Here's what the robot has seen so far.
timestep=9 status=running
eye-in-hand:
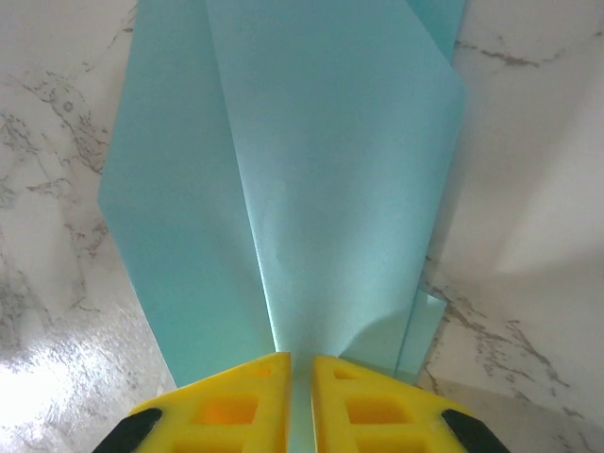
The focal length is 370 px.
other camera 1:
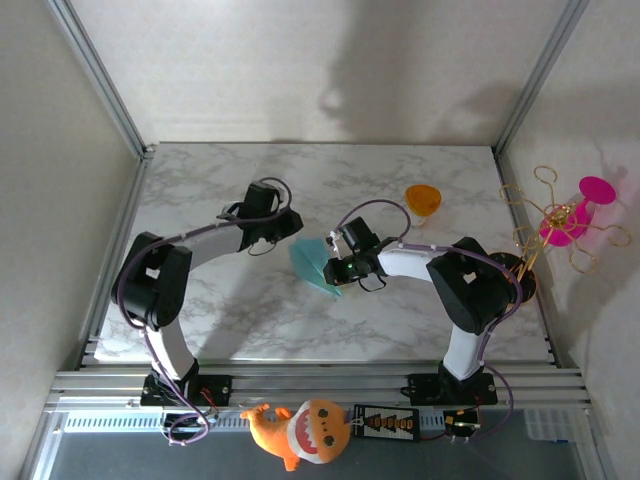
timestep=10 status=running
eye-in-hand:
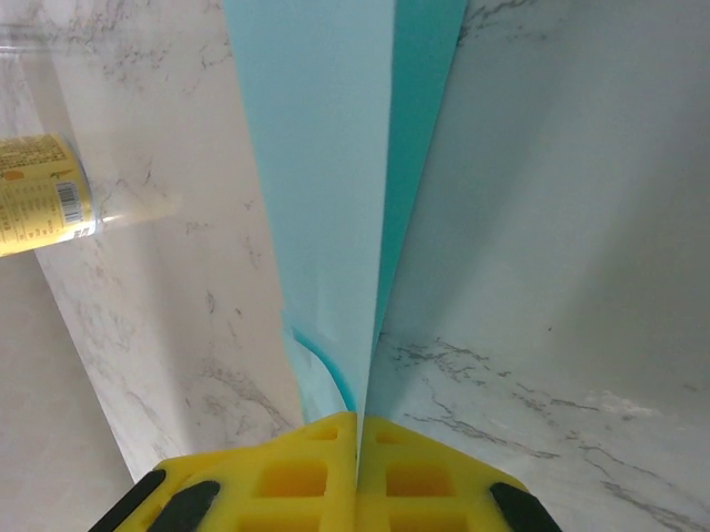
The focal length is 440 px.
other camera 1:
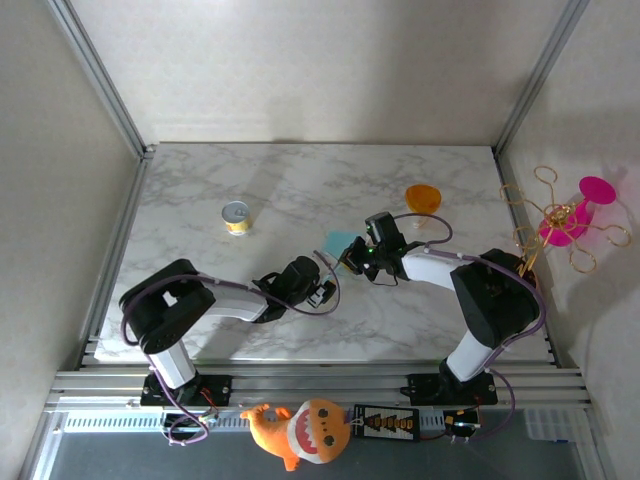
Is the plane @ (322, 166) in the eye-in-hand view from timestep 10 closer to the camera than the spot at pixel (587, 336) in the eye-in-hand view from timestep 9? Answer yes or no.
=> no
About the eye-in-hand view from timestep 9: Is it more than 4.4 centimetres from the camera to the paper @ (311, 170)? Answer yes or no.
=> yes
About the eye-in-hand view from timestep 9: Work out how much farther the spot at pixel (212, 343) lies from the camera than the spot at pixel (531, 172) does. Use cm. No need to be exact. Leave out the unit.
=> 4
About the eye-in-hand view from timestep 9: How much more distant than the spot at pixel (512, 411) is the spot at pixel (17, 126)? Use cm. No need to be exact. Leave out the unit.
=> 8
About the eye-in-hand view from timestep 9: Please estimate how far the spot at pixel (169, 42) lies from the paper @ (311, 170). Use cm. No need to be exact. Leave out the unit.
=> 6
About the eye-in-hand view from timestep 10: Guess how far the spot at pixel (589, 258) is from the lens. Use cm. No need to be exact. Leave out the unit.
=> 8
